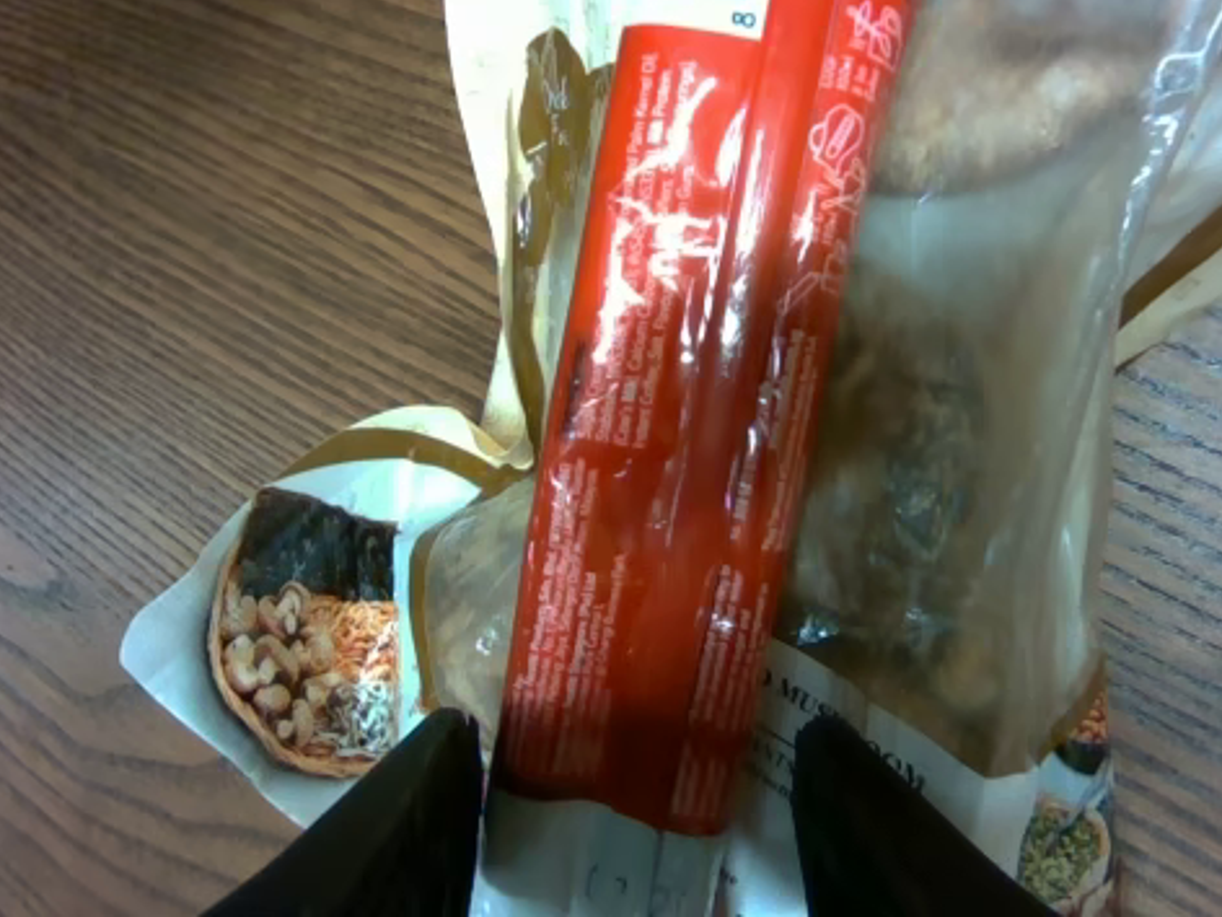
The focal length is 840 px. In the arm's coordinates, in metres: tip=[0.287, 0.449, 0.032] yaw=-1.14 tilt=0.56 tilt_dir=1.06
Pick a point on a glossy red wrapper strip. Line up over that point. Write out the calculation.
Glossy red wrapper strip: pixel (741, 115)
Spot straight below the gripper: (643, 755)
Error right in the picture ≈ 0.012 m
Error up in the picture ≈ 0.068 m
Picture right, in the arm's axes = (cos(yaw), sin(yaw)) = (cos(-1.14), sin(-1.14)) = (0.418, -0.909)
Picture up, in the arm's axes = (-sin(yaw), cos(yaw)) = (0.909, 0.418)
Move = error right × picture right + error up × picture up = 0.012 × (0.418, -0.909) + 0.068 × (0.909, 0.418) = (0.067, 0.018) m
Target = tip + move = (0.287, 0.449) + (0.067, 0.018) = (0.354, 0.467) m
Distance to move = √(0.067² + 0.018²) = 0.069 m
Already lined up (within 0.02 m)? 0.069 ≥ 0.02, so no
